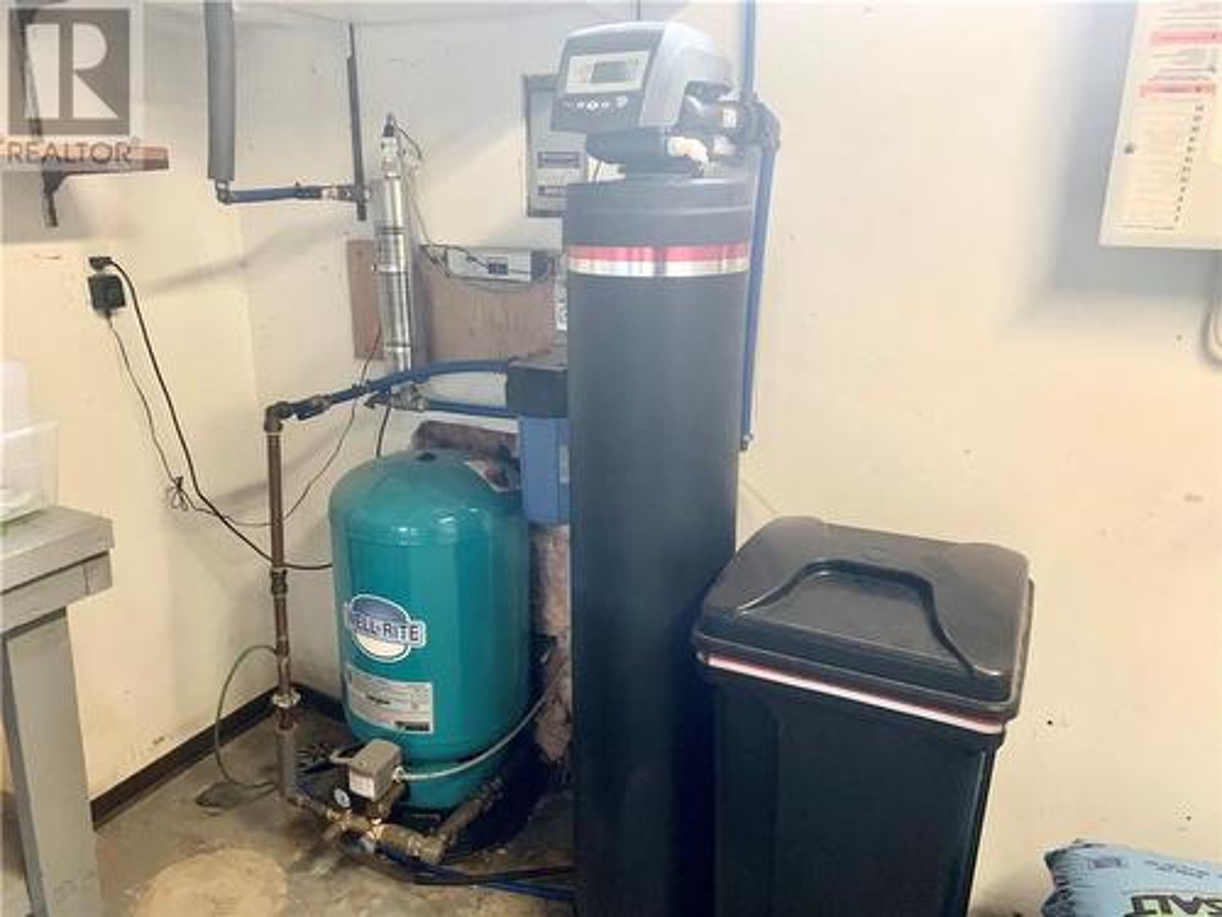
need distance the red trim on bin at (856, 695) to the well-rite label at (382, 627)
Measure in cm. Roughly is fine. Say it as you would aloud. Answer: Ninety-eight centimetres
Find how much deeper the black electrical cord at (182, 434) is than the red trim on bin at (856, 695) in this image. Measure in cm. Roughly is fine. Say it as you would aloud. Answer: Eighty-nine centimetres
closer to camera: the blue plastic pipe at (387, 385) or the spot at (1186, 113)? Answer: The spot at (1186, 113)
